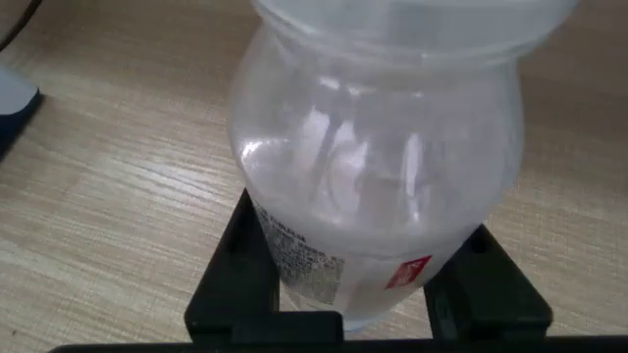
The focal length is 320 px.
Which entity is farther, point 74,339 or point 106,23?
point 106,23

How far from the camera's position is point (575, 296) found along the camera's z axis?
0.668 feet

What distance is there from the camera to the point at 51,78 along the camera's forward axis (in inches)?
10.51

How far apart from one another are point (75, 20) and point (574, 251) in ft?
1.472

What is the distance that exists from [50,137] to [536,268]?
0.364 meters

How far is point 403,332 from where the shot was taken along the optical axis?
0.642ft

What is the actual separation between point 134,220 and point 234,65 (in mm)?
147

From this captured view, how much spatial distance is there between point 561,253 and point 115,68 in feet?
1.216

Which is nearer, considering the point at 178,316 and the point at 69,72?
the point at 178,316

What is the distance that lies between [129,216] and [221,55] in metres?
0.152

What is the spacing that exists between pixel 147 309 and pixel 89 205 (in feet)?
0.288

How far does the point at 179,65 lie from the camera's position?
0.275 metres

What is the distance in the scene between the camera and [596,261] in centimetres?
21.2

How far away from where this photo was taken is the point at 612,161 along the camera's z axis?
241 mm

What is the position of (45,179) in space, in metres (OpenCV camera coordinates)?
(-0.197, 0.004, 0.235)

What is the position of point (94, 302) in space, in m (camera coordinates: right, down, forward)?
(-0.138, 0.081, 0.202)

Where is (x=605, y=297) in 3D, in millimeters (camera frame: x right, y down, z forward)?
(187, 78, 203)

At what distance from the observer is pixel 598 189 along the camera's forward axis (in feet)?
0.761

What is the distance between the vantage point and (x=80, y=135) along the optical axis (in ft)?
0.815

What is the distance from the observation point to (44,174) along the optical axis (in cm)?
23.7
